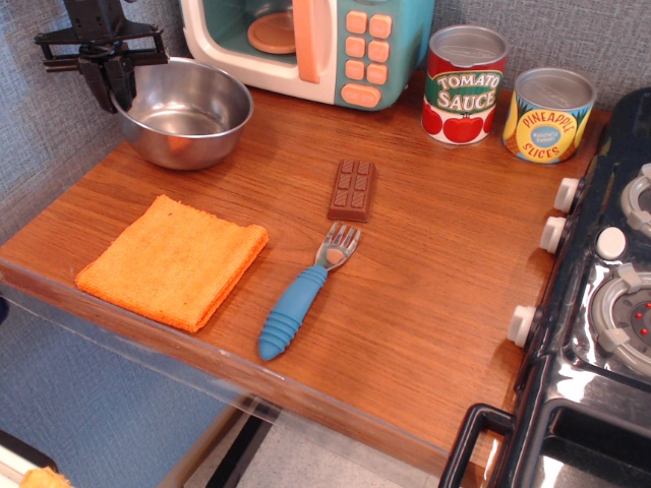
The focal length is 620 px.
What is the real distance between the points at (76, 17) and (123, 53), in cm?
4.1
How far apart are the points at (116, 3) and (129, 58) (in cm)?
4.4
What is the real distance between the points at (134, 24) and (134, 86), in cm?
5.5
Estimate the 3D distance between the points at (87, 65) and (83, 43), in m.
0.018
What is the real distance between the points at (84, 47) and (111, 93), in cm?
4.3
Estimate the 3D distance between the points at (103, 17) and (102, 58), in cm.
3.8
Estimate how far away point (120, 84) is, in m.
0.505
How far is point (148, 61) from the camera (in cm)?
50.2
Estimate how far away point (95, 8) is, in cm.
46.5
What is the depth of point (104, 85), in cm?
51.2
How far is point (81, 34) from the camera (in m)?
0.479
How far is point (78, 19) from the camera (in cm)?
47.1
